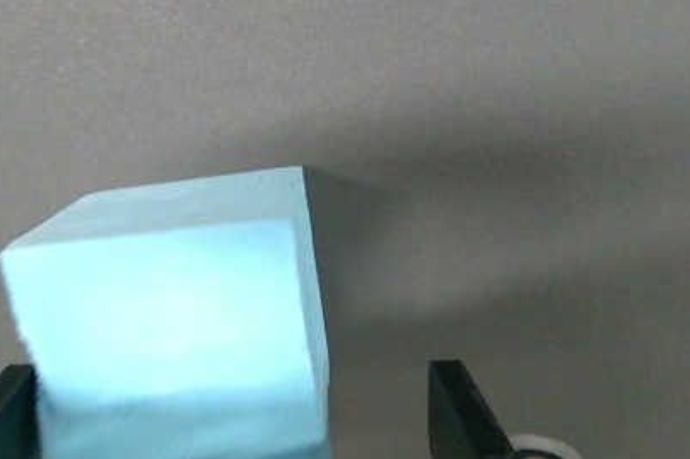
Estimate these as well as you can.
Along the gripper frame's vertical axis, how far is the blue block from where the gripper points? Up 1.4 in
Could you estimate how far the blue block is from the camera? Roughly 5.1 in
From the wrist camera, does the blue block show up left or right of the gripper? Left
